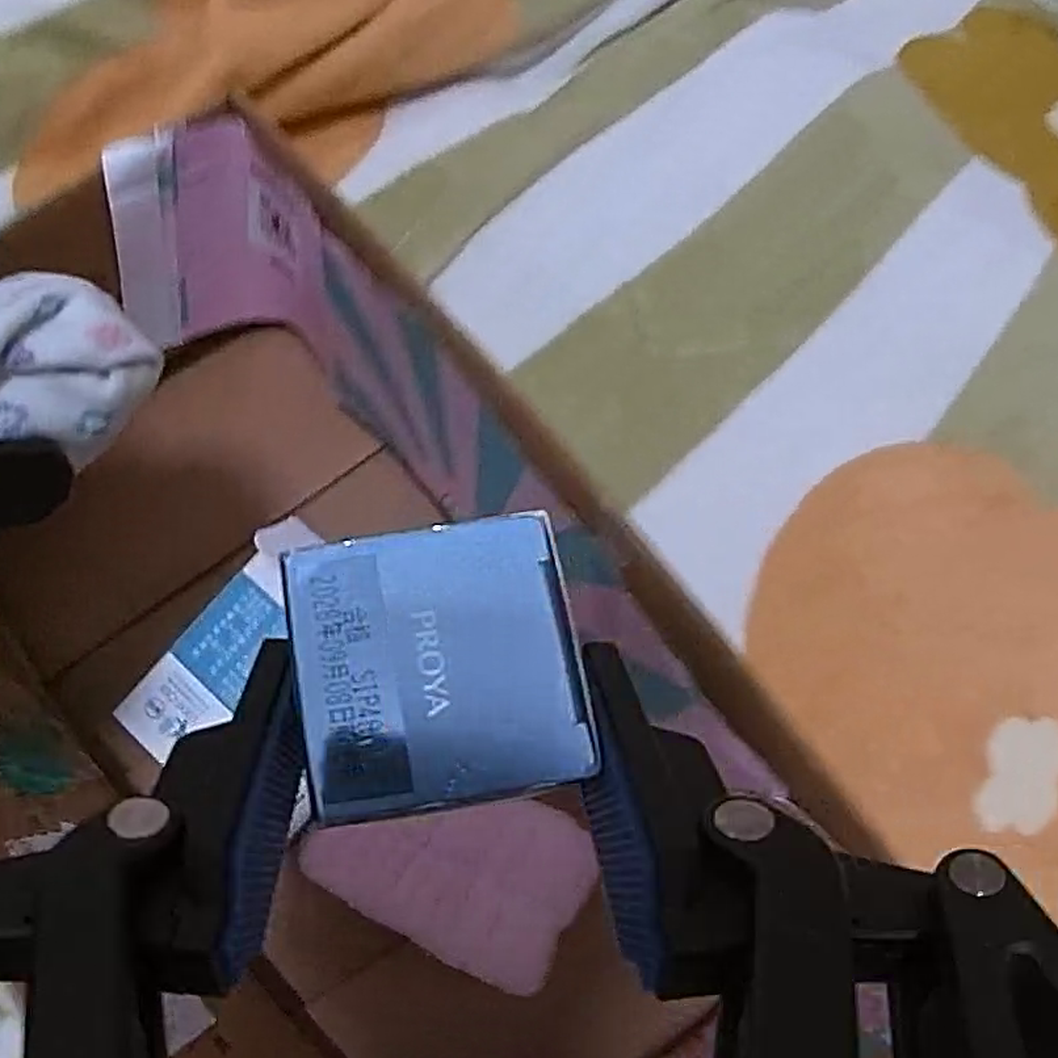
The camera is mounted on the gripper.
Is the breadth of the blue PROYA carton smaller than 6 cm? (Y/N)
Y
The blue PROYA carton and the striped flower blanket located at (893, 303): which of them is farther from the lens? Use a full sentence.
Given the blue PROYA carton and the striped flower blanket, the farther one from the lens is the striped flower blanket.
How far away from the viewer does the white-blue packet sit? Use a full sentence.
The distance between the camera and the white-blue packet comes out to 23.2 cm.
